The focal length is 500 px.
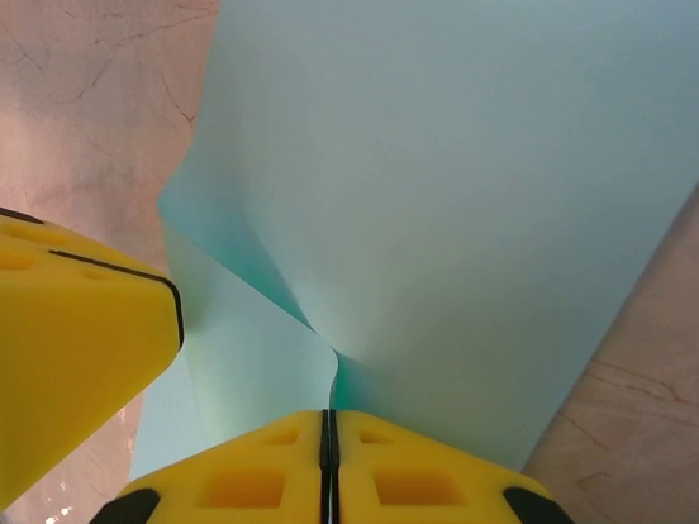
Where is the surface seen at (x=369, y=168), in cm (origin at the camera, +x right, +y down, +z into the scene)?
(0.3, -1.7, 8.8)

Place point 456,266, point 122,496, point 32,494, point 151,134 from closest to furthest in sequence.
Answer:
point 122,496 → point 456,266 → point 151,134 → point 32,494

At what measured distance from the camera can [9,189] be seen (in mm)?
189

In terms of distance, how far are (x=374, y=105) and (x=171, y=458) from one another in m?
0.115

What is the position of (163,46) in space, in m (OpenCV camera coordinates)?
(-0.046, -0.053, 0.119)

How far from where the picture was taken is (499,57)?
0.238 ft

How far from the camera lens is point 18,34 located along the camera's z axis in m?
0.167

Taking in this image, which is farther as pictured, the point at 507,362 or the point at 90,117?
the point at 90,117

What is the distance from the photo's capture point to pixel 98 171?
5.71 inches

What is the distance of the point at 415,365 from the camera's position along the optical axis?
0.289ft

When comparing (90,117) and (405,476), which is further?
(90,117)

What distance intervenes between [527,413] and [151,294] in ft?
0.210

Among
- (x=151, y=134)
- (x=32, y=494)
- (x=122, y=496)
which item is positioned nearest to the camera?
(x=122, y=496)

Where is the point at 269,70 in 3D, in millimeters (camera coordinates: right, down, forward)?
(-16, -39, 99)

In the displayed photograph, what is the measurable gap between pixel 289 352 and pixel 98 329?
42 mm

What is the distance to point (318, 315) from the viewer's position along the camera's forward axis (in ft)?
0.328

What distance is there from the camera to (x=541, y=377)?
76 mm

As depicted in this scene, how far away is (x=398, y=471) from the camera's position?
7.0cm

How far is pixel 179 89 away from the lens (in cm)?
11.7

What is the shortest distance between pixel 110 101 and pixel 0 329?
0.094 m

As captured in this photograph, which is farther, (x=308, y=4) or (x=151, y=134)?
(x=151, y=134)

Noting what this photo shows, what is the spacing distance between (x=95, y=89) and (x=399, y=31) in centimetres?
10.2

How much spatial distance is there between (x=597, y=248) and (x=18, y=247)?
3.48 inches
